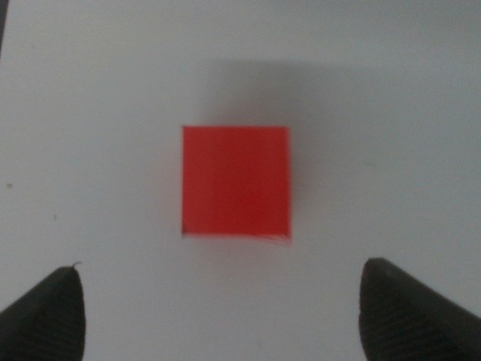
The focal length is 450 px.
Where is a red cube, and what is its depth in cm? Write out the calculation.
Location: (236, 176)
Edge pixels: (236, 126), (236, 235)
Size in the image = 235 - 126 = 109 px
Real size: about 5.0 cm
Distance = focal length * real size / size in the image = 450 * 5.0 / 109 = 20.6 cm
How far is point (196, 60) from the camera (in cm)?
26.7
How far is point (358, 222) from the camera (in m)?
0.254
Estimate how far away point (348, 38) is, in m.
0.265
